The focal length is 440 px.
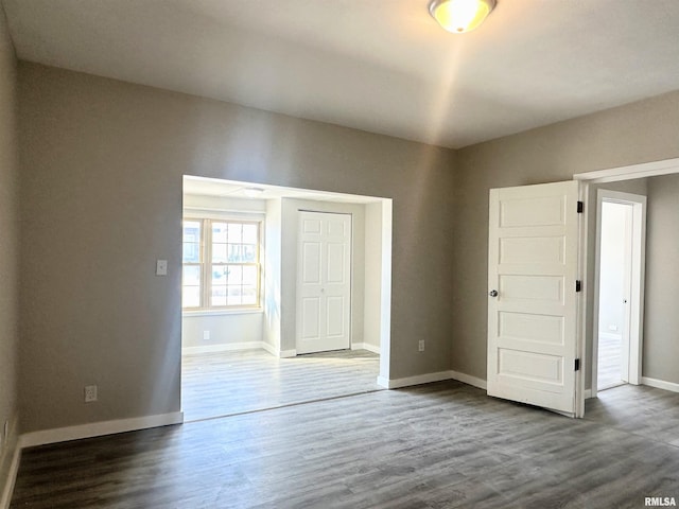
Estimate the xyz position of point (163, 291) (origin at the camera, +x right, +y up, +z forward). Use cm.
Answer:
(-140, -29, 347)

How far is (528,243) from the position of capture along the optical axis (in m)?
4.12

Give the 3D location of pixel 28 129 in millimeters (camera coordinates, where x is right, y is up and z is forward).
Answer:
(-2150, 861, 3004)

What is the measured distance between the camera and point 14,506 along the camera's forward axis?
233 cm

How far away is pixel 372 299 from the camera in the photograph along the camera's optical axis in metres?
6.77

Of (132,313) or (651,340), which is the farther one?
(651,340)

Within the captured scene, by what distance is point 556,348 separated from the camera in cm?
395

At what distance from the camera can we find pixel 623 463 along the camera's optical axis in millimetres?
2967

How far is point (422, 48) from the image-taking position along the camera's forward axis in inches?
106

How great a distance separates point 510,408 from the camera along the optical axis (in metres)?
4.08

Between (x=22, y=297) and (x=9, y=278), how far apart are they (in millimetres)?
507

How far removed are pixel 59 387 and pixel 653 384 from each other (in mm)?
5778

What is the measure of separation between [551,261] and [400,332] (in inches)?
66.0

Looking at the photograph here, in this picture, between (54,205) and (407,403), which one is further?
(407,403)

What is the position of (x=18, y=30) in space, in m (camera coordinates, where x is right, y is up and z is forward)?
(-1.89, 1.32, 2.56)

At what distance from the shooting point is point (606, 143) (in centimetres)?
374

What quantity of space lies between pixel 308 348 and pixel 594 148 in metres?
4.37

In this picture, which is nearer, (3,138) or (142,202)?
(3,138)

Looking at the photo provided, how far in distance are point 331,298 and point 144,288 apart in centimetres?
354

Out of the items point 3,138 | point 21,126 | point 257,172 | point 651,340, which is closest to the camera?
point 3,138

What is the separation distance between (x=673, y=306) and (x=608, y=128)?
2.40 metres

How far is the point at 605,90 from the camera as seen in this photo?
3.31m

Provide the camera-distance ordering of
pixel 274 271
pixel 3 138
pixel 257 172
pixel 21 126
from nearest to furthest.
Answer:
pixel 3 138 < pixel 21 126 < pixel 257 172 < pixel 274 271
